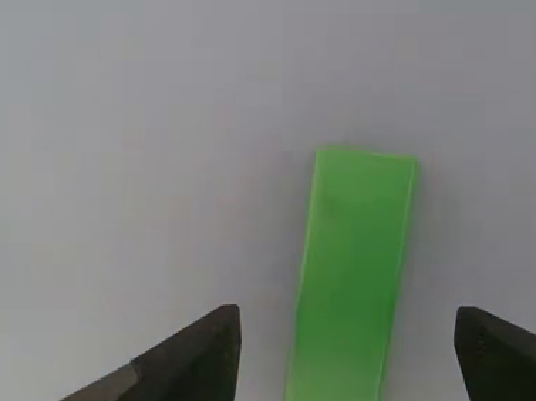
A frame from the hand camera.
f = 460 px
To point right at the green block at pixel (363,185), the image-frame shift for the gripper is up.
Along the gripper's pointing direction, the green block lies ahead of the fingertips by 0.01 metres.
